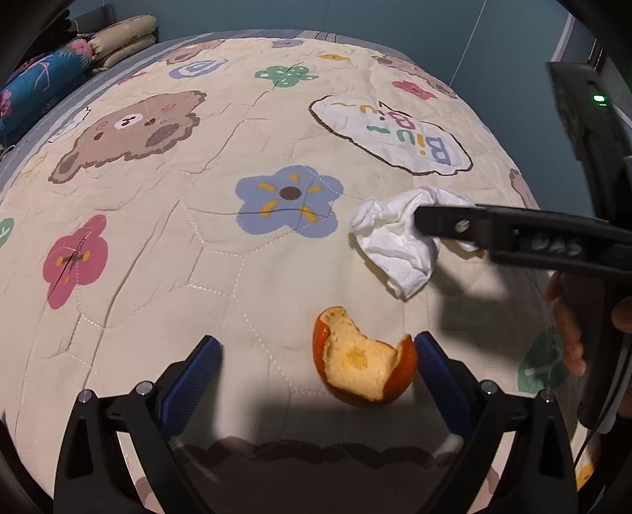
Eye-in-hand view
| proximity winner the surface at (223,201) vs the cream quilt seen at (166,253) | The cream quilt seen at (166,253) |
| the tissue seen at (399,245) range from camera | 13.9 centimeters |
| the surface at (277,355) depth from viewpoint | 11.0 centimeters |
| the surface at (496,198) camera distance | 20.3 centimeters |
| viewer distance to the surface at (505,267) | 15.6 centimeters |
